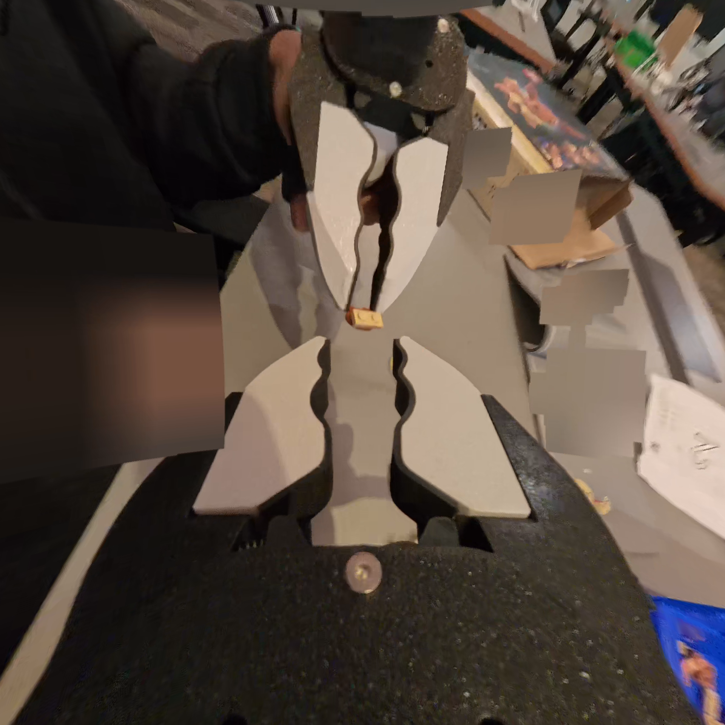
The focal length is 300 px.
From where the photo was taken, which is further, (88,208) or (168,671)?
(88,208)

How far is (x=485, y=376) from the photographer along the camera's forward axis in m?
0.30

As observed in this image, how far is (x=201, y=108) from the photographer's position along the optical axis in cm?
21.9

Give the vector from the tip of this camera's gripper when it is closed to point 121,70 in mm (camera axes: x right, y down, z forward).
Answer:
(-178, -206, 80)

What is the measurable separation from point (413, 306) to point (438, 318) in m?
0.03

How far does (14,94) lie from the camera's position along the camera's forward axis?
15.4cm

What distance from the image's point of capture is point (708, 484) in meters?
0.35

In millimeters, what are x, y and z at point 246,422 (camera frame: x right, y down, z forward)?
(-32, 16, 83)

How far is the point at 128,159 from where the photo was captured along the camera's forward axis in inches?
8.94

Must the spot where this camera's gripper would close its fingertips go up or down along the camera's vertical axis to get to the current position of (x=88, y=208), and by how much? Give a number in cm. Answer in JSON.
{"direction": "up", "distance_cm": 9.3}

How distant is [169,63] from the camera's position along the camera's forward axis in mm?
229

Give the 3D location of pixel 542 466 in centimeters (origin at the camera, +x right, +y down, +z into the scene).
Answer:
(4.3, 2.5, 7.2)

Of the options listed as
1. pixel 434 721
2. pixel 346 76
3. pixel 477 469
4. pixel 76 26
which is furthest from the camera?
pixel 76 26

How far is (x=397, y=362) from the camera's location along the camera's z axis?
0.399ft

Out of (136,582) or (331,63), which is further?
(331,63)

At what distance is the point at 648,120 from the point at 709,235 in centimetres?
94.5

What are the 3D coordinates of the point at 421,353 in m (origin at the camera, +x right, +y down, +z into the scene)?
(0.022, -0.003, 0.115)

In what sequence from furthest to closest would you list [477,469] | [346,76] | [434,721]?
[346,76] → [477,469] → [434,721]

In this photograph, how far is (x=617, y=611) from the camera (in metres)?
0.05

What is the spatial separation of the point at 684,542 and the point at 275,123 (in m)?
0.52

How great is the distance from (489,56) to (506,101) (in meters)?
0.14

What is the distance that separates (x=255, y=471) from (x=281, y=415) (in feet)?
0.06

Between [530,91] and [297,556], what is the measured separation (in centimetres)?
68.6

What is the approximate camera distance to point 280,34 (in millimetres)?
185

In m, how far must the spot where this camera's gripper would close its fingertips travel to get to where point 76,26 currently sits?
0.27

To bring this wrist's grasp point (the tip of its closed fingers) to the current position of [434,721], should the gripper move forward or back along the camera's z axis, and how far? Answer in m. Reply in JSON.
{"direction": "back", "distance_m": 0.107}
